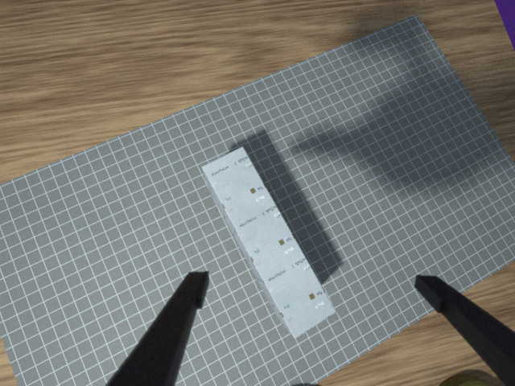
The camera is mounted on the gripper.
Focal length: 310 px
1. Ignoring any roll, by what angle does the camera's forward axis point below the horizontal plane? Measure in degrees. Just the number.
77
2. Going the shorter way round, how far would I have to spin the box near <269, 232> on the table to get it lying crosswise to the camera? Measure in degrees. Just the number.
61
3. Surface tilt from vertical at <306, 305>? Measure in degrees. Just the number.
90
